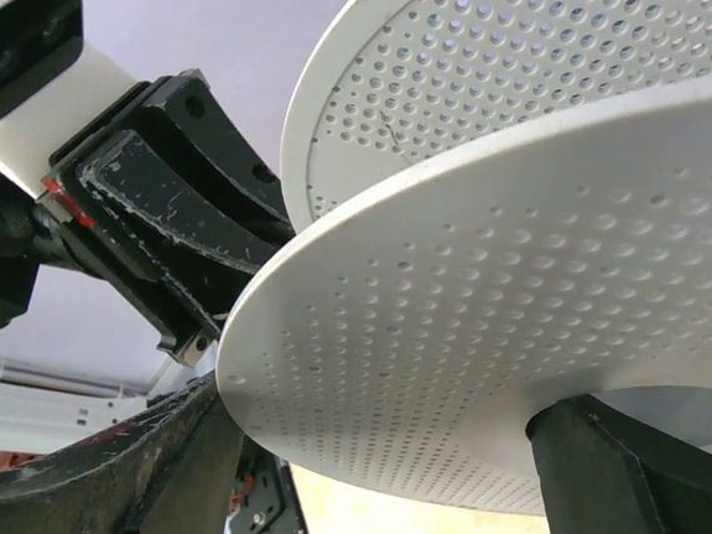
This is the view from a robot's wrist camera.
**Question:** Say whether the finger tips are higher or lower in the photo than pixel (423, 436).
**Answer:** higher

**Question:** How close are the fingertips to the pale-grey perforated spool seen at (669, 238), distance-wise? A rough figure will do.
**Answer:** 9 centimeters

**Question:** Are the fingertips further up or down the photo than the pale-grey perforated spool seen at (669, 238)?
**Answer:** down

